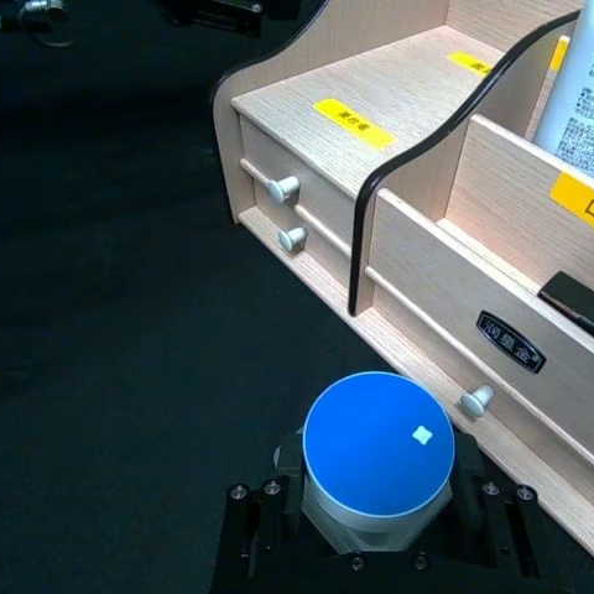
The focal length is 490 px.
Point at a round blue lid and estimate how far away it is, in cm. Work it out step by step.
Pixel: (379, 442)
Opposite edges: (303, 444), (453, 444)
Apparent size = 453 − 303 = 150 px
Real size ≈ 5.4 cm
Depth = focal length × real size ÷ apparent size = 490 × 5.4 ÷ 150 = 17.6 cm
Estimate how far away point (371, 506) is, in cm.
16.5
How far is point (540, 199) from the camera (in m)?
0.21
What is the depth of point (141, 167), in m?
0.35
